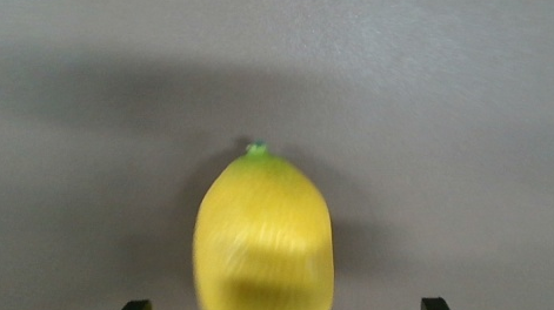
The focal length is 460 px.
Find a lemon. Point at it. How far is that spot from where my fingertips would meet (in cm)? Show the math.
Where the fingertips would meet: pixel (288, 304), depth ≈ 16.4 cm
Lemon: pixel (261, 242), depth ≈ 17.5 cm
Forward = object depth − fingertip depth = 17.5 − 16.4 = 1.1 cm
Right of the fingertips ≈ -1.1 cm
Down from the fingertips ≈ -2.0 cm
Distance = √(forward² + right² + down²) = √(1.1² + (-1.1)² + (-2.0)²) = 2.5 cm
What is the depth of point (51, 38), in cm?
21.0
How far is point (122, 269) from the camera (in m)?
0.231
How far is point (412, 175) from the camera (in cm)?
23.0
